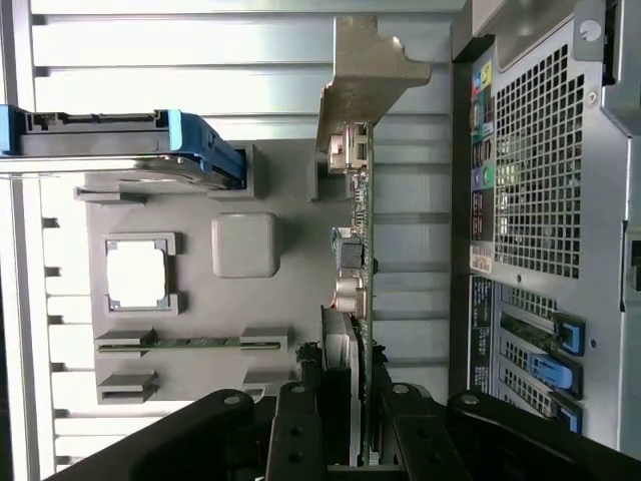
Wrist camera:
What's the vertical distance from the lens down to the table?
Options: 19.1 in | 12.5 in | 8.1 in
12.5 in
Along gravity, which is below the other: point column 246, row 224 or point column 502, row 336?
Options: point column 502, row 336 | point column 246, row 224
point column 502, row 336
